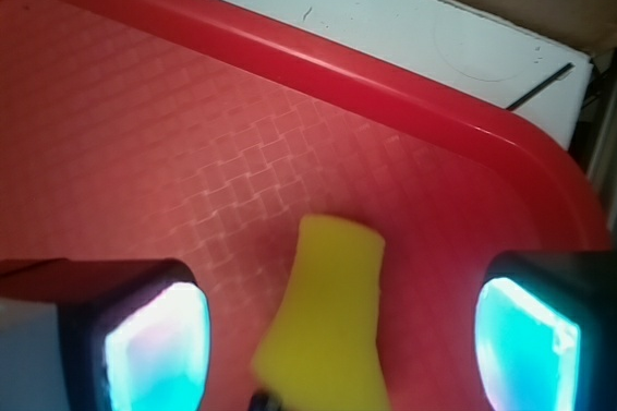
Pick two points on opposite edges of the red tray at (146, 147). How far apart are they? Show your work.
Actual span ≈ 11.7 cm
Edges: (212, 342), (326, 40)
Span in the image = √((326 − 212)² + (342 − 40)²) = 323 px
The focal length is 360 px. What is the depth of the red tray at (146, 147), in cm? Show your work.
Distance from the camera = focal length × actual span / span in the image = 360 × 11.7 / 323 = 13.0 cm
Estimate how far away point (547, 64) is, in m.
0.15
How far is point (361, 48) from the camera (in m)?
0.15
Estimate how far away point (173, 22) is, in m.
0.13
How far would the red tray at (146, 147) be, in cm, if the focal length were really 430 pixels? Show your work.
Distance from the camera = focal length × actual span / span in the image = 430 × 11.7 / 323 = 15.6 cm
